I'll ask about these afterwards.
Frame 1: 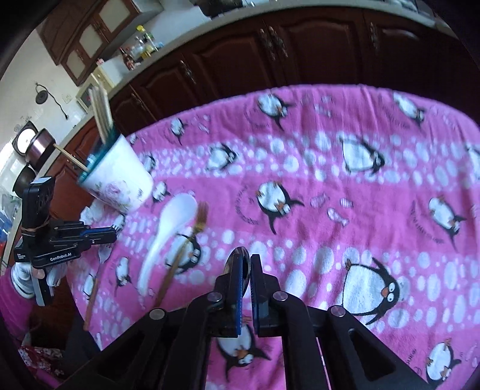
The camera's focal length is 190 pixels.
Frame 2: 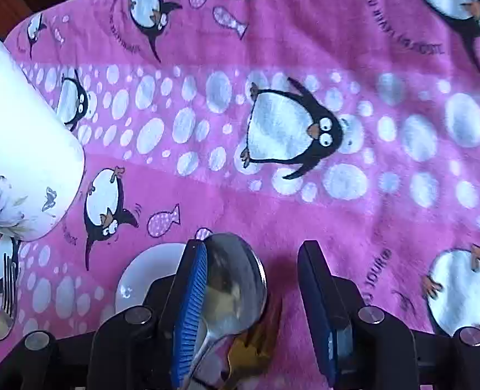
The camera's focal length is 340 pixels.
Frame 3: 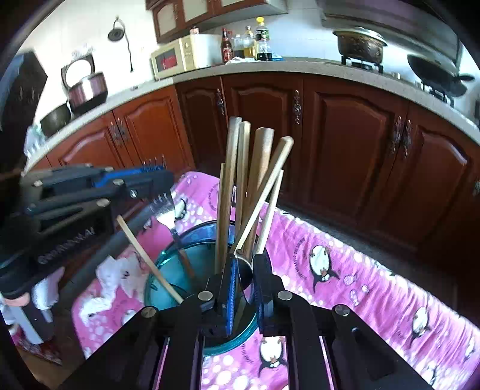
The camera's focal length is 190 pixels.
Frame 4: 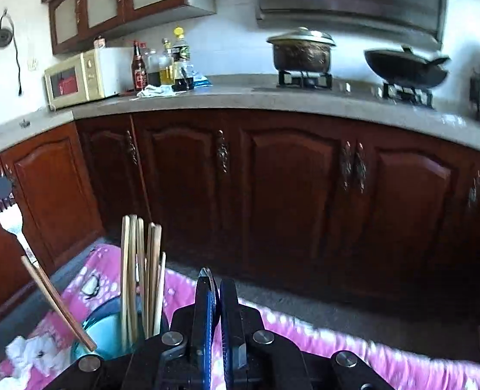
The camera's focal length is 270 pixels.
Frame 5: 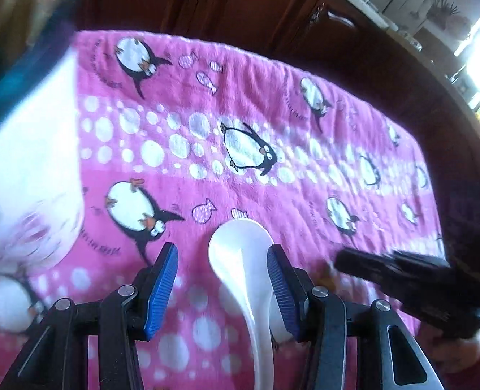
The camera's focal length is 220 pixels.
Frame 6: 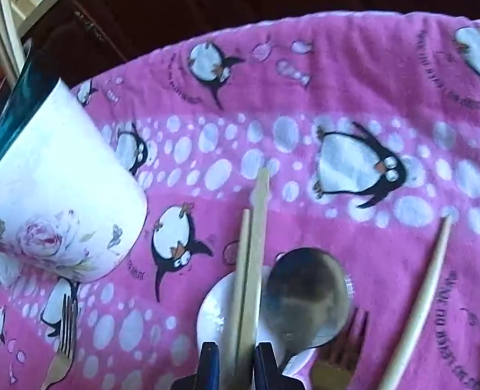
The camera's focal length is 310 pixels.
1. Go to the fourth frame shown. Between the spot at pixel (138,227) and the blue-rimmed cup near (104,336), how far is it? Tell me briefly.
Approximately 0.149 metres.
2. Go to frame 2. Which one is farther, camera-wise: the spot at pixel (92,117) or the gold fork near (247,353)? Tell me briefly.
The spot at pixel (92,117), by depth.
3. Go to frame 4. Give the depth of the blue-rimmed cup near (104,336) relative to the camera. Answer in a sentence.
The blue-rimmed cup near (104,336) sits about 0.256 metres away.
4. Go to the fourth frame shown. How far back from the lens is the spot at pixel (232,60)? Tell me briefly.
1.259 metres.
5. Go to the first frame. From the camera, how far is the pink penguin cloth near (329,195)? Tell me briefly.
Depth: 0.168 metres.
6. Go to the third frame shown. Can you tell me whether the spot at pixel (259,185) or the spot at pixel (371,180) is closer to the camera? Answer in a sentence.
It's the spot at pixel (259,185).
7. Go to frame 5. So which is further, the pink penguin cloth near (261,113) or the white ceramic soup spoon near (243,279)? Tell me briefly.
The pink penguin cloth.
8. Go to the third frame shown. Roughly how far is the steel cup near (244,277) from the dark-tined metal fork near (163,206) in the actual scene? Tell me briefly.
Roughly 0.082 metres.
